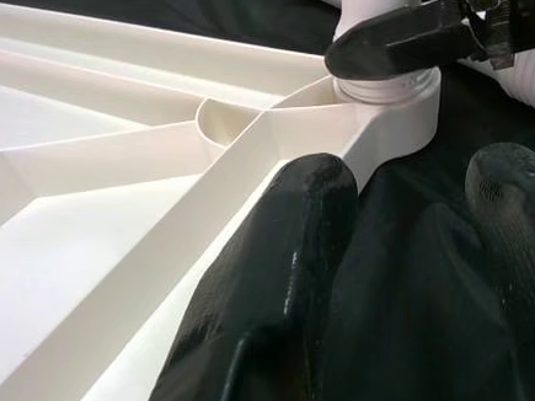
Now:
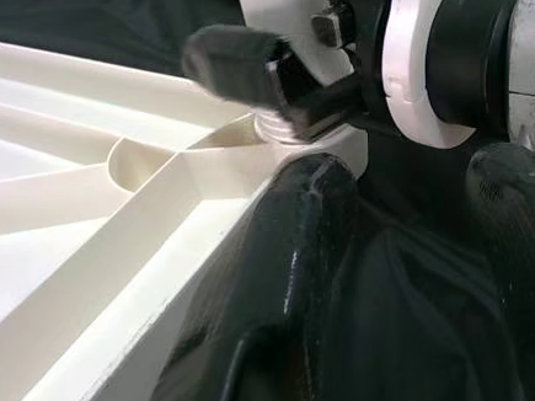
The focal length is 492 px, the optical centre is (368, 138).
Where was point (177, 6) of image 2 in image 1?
out of view
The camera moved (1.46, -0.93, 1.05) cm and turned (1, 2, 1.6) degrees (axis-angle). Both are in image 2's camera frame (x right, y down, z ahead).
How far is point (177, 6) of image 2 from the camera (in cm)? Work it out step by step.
Same point in image 1: out of view, so can't triangulate
Depth ≈ 42.6 cm
